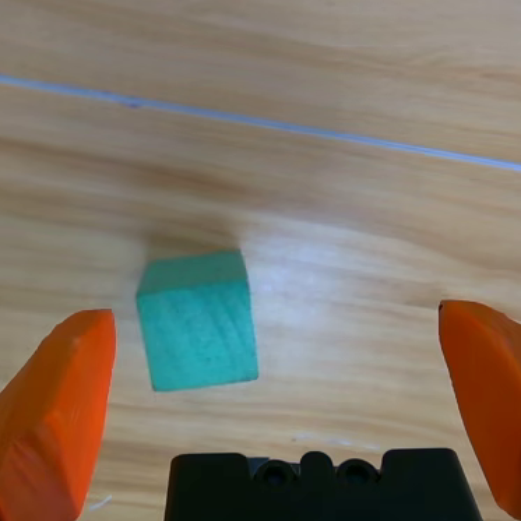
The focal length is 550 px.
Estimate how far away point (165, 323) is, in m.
0.196
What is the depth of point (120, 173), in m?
0.218
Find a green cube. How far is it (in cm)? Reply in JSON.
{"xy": [200, 321], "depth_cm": 19.7}
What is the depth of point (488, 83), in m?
0.216
